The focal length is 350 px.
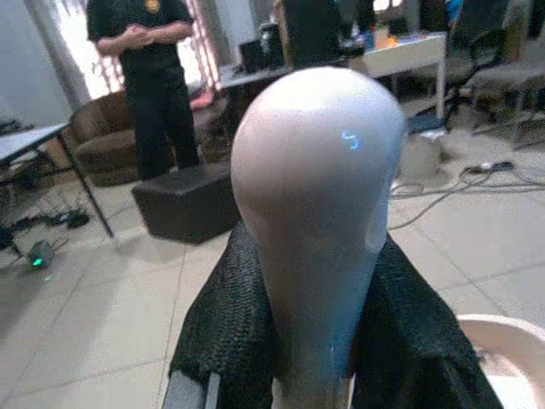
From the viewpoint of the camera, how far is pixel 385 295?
6.4 cm

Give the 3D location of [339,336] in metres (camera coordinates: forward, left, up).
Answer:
(0.063, -0.012, -0.024)

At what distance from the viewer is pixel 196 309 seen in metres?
0.063

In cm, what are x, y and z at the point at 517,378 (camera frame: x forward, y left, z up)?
(53.2, -37.2, -26.7)

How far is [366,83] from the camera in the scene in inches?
2.48

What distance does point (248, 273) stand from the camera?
0.062m

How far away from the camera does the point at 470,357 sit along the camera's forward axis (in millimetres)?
61

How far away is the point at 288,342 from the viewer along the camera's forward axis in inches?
2.56

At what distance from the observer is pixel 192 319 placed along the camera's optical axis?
61 millimetres

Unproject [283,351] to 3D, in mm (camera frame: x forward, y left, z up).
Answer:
(67, -1, -28)

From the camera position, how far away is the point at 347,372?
74 mm

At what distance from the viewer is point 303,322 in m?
0.061

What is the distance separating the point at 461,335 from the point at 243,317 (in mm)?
40
